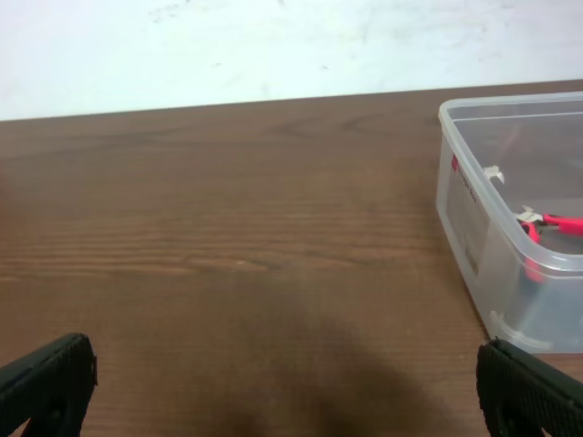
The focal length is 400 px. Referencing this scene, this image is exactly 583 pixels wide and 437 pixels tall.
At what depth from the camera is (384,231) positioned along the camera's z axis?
14.00 inches

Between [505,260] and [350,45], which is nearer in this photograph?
[505,260]

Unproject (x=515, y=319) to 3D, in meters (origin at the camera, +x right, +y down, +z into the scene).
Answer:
(0.132, 0.060, 0.233)

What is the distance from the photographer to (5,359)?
0.280m

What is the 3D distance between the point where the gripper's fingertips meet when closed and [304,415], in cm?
16.3

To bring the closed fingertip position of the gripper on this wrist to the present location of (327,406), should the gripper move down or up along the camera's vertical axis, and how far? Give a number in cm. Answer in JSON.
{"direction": "down", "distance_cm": 8.0}

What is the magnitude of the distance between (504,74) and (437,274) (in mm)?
405

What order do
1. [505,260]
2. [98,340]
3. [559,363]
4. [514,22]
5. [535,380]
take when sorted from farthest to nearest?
[514,22], [98,340], [559,363], [505,260], [535,380]

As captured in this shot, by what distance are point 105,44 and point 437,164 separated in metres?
0.474

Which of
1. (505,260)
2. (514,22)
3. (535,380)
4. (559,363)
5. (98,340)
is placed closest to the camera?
(535,380)

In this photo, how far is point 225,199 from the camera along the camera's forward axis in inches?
16.17

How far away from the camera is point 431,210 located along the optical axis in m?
0.374

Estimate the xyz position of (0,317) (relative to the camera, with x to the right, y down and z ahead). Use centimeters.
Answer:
(-23.4, 8.0, 31.1)

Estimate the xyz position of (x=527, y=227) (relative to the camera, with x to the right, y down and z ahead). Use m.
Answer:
(0.193, 0.008, 0.322)

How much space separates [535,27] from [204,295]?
547 millimetres

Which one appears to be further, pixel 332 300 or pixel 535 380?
pixel 332 300

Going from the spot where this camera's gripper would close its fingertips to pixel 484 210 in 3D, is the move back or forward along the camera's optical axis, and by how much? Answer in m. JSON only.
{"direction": "forward", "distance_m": 0.137}

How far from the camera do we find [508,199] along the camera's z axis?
1.225 feet

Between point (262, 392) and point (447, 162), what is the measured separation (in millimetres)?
212

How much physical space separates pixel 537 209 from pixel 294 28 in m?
0.371

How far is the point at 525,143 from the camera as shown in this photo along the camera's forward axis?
334mm

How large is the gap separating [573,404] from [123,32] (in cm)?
61.7

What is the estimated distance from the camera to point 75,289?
0.328 meters

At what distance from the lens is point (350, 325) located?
282 millimetres

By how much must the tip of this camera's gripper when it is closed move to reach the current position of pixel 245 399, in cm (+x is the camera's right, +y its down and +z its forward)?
(-2.6, 8.0, 15.0)

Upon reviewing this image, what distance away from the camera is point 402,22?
1.714 feet

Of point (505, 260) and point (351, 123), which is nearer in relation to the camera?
point (505, 260)
